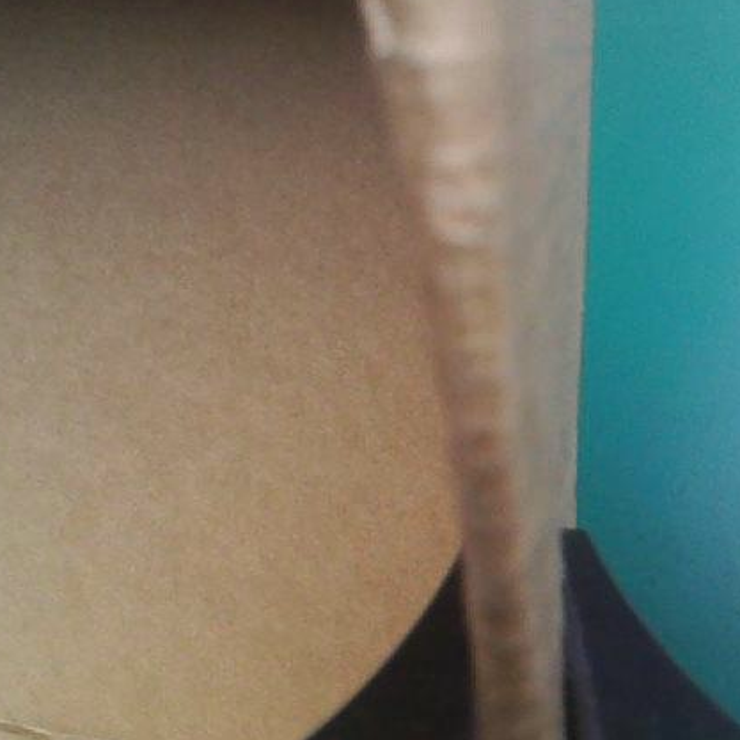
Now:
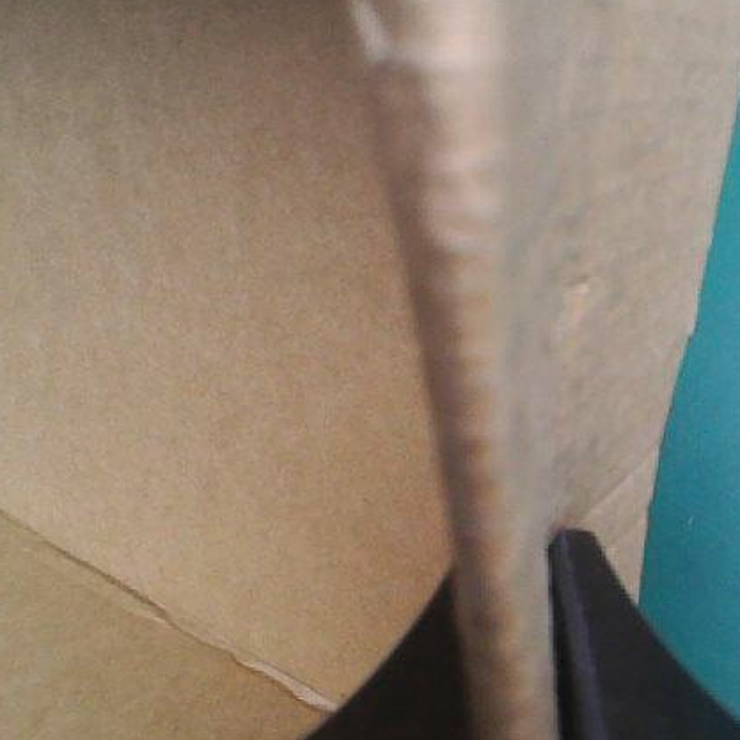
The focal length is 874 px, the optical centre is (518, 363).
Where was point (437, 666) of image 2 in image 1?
on the gripper
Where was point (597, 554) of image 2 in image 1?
on the gripper
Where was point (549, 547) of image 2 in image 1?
on the gripper
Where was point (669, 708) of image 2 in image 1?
on the gripper
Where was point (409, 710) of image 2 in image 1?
on the gripper
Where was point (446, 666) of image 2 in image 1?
on the gripper
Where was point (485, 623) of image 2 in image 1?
on the gripper
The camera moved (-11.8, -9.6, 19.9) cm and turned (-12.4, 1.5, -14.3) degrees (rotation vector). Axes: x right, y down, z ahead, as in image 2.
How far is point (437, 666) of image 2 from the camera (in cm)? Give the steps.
In image 1: it moves with the camera, so can't triangulate
Depth by eye ≈ 8.3 cm
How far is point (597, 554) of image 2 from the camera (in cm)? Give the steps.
In image 1: it moves with the camera, so can't triangulate
Depth by eye ≈ 10.8 cm
